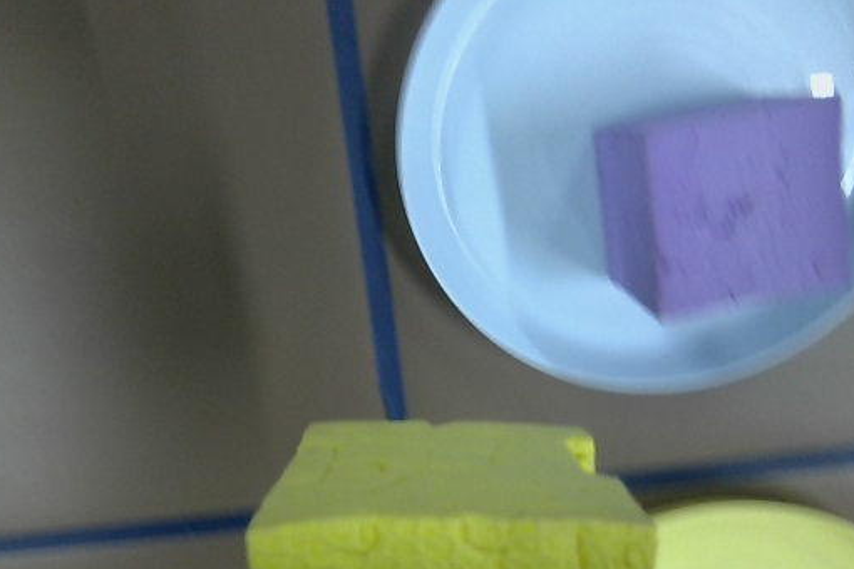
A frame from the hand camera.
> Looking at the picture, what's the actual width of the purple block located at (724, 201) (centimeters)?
Roughly 7.8 centimeters.
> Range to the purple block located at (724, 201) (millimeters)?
It's roughly 232 millimeters from the lens.
